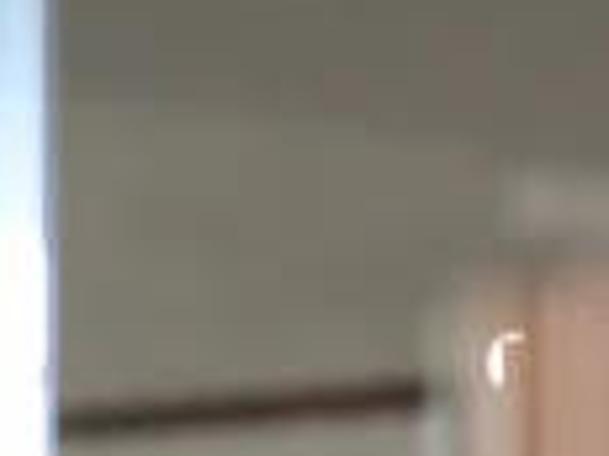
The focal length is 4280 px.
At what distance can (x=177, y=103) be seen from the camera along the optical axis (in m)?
1.15

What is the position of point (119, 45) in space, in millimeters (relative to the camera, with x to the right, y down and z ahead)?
(-49, -49, 1138)

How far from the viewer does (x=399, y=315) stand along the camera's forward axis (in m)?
1.21

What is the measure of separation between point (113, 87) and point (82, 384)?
0.09 metres

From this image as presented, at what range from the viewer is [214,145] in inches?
45.9

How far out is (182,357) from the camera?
1.12 metres

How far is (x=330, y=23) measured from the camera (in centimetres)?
123

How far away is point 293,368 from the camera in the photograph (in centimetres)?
118

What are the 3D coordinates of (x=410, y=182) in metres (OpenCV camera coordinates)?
(0.03, -0.01, 1.22)

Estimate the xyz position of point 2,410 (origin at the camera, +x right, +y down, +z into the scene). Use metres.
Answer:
(-0.07, 0.04, 1.00)

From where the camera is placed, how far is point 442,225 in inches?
48.2

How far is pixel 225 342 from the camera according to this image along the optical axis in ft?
3.79

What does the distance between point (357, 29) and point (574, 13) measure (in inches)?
2.7

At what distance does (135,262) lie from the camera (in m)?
1.11
